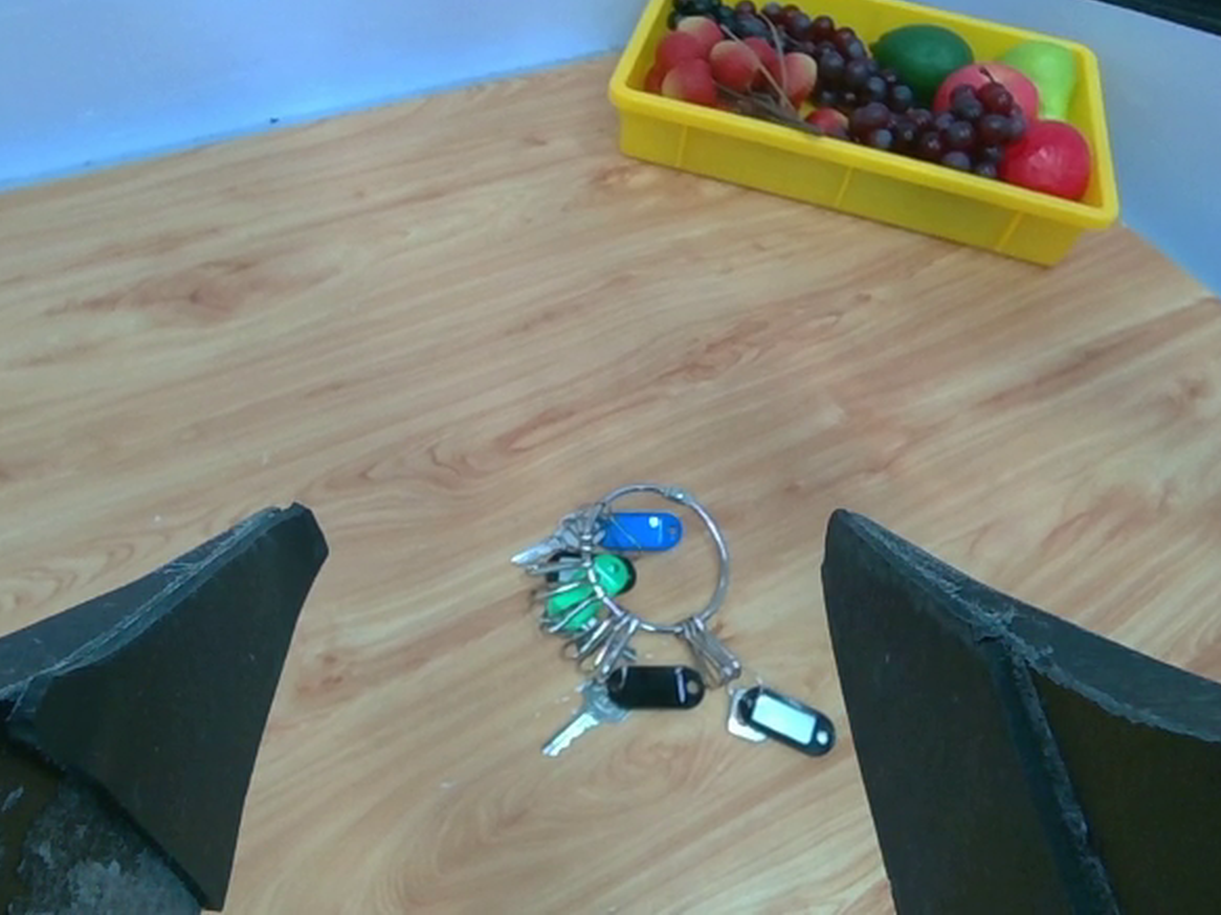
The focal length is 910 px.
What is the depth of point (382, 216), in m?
0.64
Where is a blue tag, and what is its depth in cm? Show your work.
Location: (635, 528)
Endpoints: (604, 531), (681, 531)
Size in the image = 681 − 604 = 77 px
Real size ≈ 4.3 cm
Depth = focal length × real size / size in the image = 910 × 4.3 / 77 = 50.8 cm
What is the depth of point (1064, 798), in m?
0.08
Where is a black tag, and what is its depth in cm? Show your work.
Location: (648, 685)
Endpoints: (606, 687), (704, 687)
Size in the image = 704 − 606 = 98 px
Real size ≈ 5.0 cm
Depth = focal length × real size / size in the image = 910 × 5.0 / 98 = 46.4 cm
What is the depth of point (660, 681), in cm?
44.8
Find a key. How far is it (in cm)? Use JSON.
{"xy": [600, 710], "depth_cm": 44.0}
